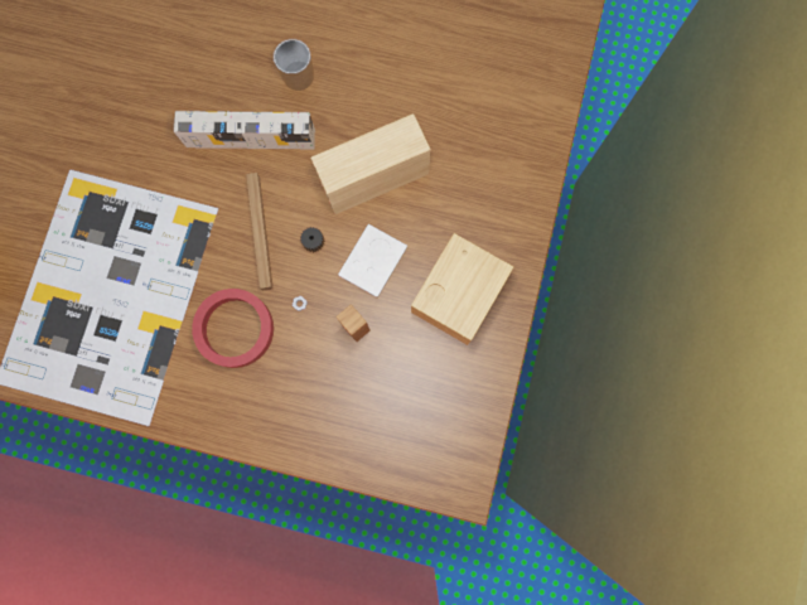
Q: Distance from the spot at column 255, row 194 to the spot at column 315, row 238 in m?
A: 0.102
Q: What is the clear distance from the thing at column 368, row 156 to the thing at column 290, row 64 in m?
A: 0.128
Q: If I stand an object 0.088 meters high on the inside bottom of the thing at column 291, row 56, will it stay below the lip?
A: No.
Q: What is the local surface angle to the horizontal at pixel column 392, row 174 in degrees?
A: 90
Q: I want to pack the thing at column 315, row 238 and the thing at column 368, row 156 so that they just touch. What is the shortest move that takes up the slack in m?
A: 0.031
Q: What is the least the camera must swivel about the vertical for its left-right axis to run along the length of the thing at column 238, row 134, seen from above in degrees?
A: 1
